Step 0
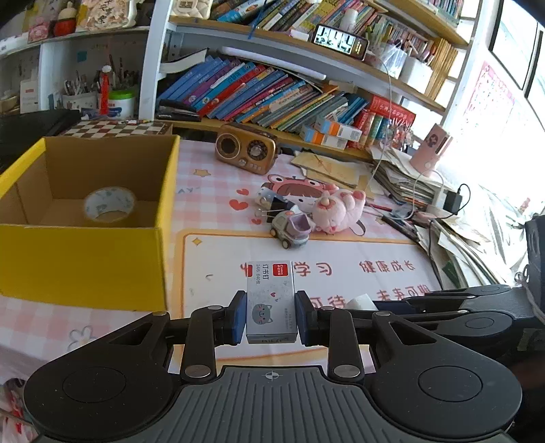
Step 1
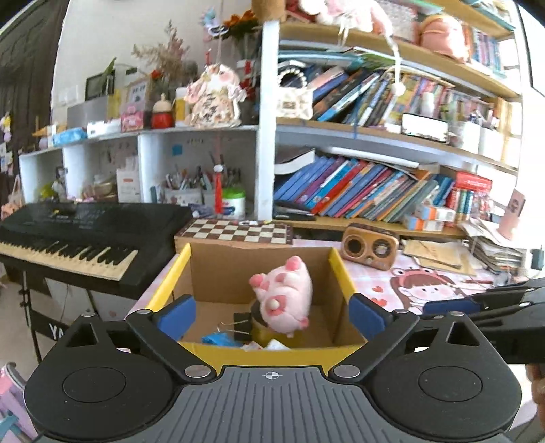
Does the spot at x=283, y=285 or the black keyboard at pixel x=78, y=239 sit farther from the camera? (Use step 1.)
The black keyboard at pixel x=78, y=239.
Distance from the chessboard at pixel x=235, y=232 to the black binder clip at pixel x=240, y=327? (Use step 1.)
318 millimetres.
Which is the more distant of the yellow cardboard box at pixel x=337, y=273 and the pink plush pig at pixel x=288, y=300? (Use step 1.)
The yellow cardboard box.
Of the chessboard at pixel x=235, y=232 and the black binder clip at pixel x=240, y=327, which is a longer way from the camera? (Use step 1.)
The chessboard.
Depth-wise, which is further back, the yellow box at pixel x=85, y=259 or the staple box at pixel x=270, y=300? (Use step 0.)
The yellow box.
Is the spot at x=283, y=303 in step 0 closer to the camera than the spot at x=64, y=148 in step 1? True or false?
True.
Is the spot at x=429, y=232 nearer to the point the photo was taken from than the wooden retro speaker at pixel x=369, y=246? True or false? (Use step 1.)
False.
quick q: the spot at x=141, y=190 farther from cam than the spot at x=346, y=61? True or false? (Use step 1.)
True.
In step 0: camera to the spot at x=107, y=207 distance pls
329 millimetres.
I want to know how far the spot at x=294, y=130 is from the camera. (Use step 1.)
739 millimetres.
